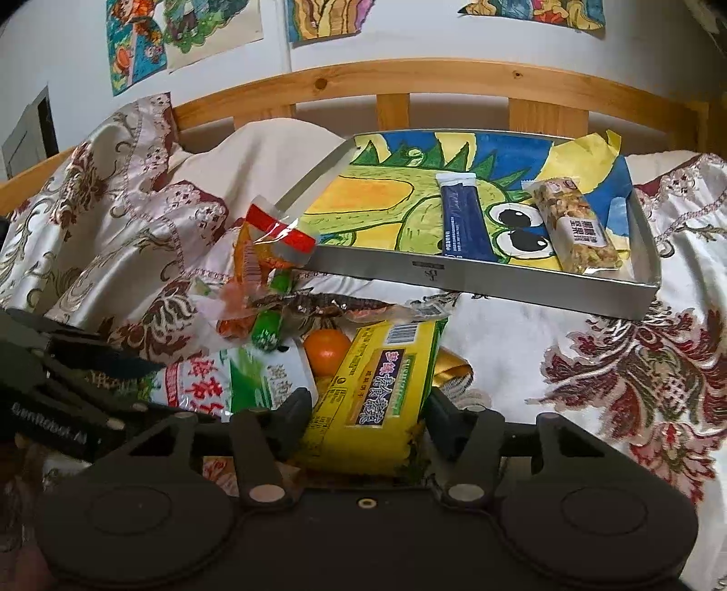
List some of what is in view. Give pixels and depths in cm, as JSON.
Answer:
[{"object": "yellow biscuit pack", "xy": [377, 387], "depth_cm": 13.8}, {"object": "nut bar", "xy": [577, 227], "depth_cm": 21.5}, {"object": "wooden bed rail", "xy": [409, 87], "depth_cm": 39.5}, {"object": "metal tray", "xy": [477, 284], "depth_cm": 23.0}, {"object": "dark blue bar", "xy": [464, 223], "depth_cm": 28.2}]

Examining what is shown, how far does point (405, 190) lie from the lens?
1.178ft

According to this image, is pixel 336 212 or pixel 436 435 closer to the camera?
pixel 436 435

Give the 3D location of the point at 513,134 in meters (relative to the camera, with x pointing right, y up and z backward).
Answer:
(0.178, 0.218, -0.347)

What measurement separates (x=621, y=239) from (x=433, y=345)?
0.689 ft

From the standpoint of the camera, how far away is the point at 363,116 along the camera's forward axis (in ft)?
1.473

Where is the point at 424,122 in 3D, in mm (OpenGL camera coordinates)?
(81, 274, -429)

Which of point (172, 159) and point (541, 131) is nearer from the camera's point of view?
point (541, 131)

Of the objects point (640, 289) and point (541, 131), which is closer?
point (640, 289)

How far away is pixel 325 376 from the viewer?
194 millimetres

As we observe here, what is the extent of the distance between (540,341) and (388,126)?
386mm

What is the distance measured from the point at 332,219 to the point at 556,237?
0.227 metres

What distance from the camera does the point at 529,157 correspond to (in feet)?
1.124

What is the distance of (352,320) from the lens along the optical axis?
21.4 cm

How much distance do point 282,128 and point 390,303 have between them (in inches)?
14.43

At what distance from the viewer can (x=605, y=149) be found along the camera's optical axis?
11.10 inches

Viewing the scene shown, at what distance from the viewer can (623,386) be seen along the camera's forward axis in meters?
0.129

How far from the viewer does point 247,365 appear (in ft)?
0.629
